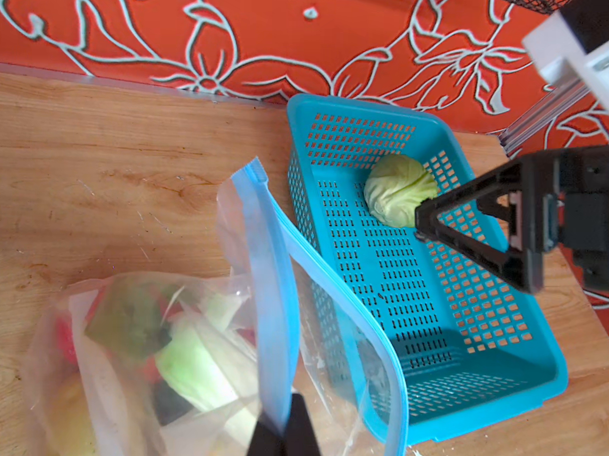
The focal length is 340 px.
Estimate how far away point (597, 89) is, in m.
0.18
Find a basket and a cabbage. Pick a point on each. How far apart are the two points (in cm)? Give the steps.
Basket: at (467, 330), depth ≈ 44.1 cm
Cabbage: at (400, 185), depth ≈ 44.1 cm
Offset across the image ≈ 19.9 cm
Depth offset = 44.1 - 44.1 = 0.0 cm
Distance = √(offset across the image² + depth offset²) = √(19.9² + 0.0²) = 19.9 cm
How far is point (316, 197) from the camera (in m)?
0.35
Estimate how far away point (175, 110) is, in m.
0.47
